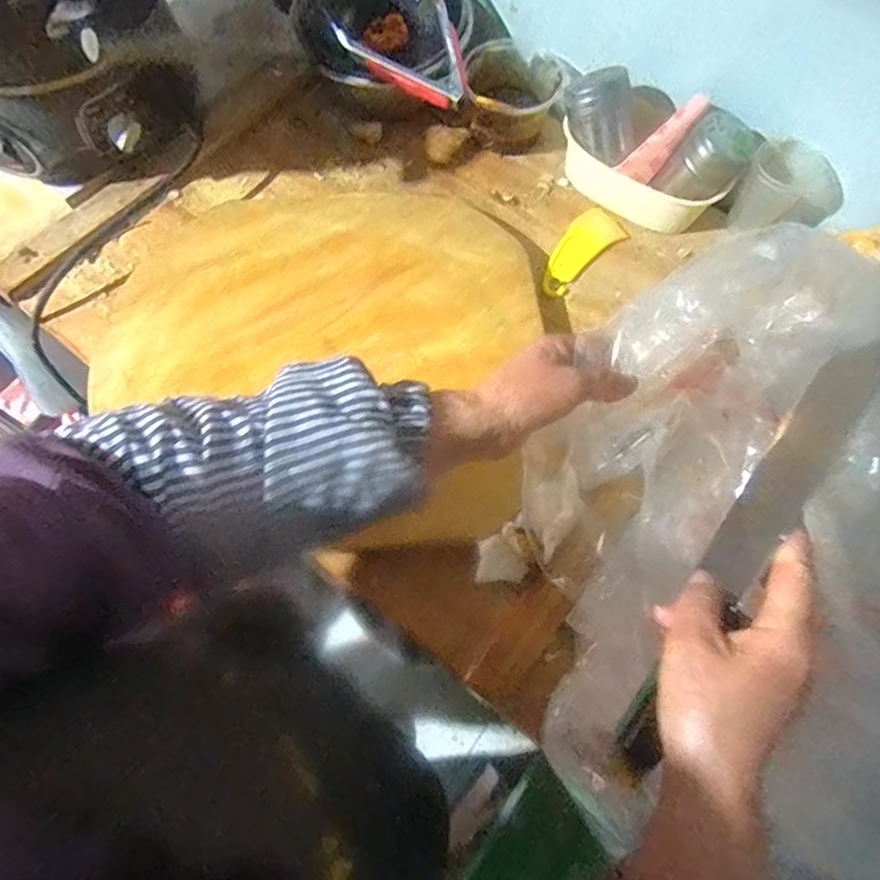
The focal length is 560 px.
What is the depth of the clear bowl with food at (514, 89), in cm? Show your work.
Opposite edges: (510, 38), (510, 153)
Physical size ≈ 12.6 cm
Apparent size = 153 - 38 = 115 px
Distance = focal length × physical size / apparent size = 560 × 12.6 / 115 = 61.4 cm
